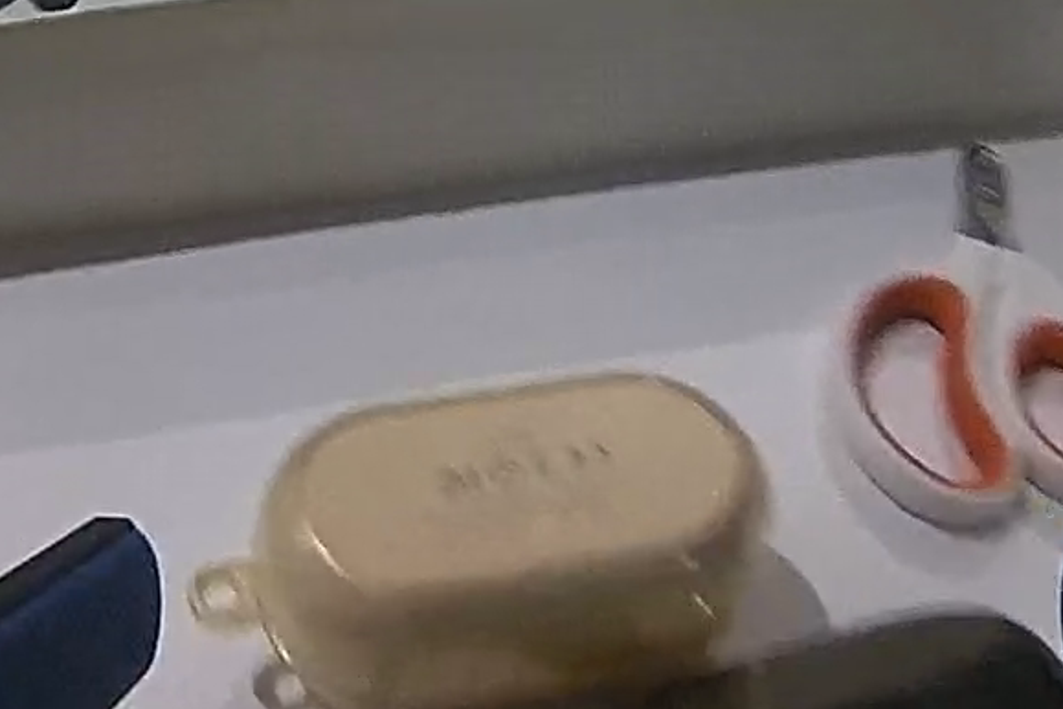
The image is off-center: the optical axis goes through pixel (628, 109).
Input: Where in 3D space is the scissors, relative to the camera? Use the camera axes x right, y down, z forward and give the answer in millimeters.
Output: (71, 35, 247)
